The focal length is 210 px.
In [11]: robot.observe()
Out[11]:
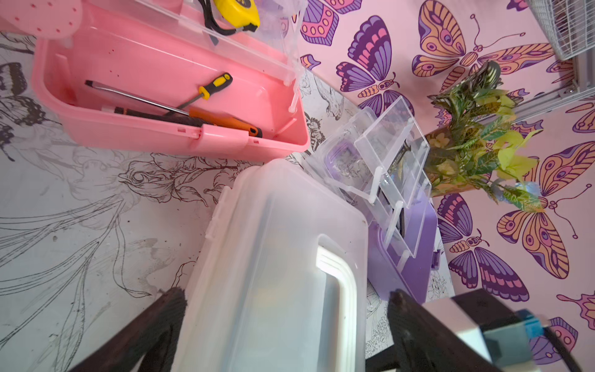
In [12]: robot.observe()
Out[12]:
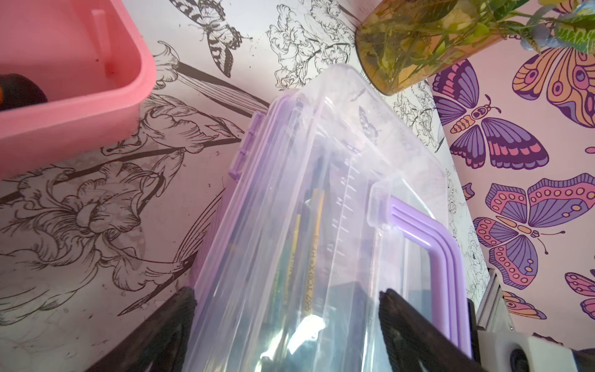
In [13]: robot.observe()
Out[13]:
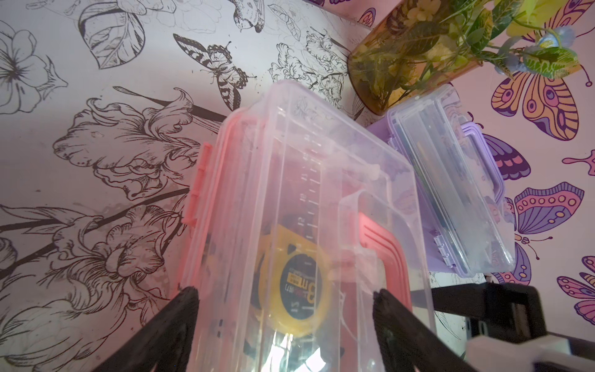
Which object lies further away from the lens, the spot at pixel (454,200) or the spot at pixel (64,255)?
spot at pixel (454,200)
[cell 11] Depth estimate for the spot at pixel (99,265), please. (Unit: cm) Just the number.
18.7
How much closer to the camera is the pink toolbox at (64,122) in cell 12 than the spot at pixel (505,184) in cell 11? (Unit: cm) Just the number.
33.9
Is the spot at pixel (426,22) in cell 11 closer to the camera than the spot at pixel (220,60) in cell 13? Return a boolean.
false
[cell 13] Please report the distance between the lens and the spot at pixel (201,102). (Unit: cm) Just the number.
21.4
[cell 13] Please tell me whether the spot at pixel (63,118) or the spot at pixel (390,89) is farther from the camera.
spot at pixel (390,89)
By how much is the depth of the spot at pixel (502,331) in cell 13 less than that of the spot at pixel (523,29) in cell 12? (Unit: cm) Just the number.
12.7
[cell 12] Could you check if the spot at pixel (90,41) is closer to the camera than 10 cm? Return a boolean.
false
